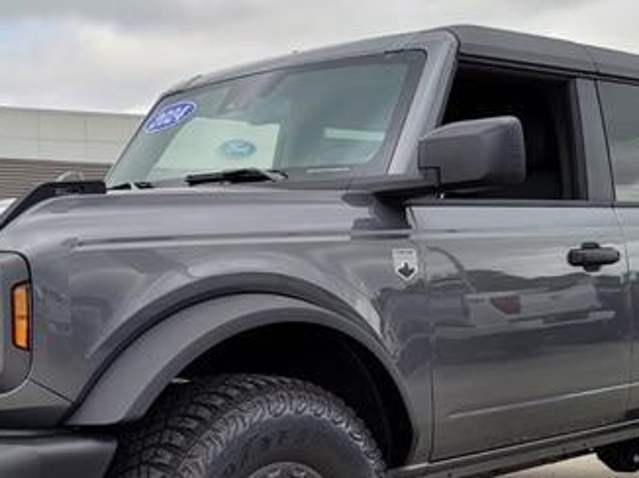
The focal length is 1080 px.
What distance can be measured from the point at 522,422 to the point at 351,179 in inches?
39.6

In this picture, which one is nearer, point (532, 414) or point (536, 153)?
point (532, 414)

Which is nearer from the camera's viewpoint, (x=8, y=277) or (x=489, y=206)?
(x=8, y=277)

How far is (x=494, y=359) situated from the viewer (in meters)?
3.43

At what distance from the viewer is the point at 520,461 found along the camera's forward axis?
3698mm

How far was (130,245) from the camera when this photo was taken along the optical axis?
261 cm

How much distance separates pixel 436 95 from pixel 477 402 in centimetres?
99

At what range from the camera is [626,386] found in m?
3.98

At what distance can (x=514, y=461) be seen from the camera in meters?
3.67

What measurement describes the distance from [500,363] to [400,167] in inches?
27.7

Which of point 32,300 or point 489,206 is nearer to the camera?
point 32,300

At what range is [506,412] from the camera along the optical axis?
3.51m

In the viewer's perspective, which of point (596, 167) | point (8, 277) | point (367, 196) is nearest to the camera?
point (8, 277)

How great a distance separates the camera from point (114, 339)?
2.52 metres

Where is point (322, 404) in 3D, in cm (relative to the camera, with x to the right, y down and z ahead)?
(1, 44, 287)

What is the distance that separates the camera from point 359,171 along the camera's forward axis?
3.40 meters

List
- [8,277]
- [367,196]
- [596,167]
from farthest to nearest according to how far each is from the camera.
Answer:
[596,167] → [367,196] → [8,277]

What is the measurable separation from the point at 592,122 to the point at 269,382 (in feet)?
6.55

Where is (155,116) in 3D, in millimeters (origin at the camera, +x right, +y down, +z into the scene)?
(-678, -505, 4497)

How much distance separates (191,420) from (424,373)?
0.85 meters

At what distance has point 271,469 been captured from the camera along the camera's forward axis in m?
2.72

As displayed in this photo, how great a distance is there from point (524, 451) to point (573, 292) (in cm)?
57

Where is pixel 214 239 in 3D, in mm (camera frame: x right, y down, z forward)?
(-272, 3, 2802)
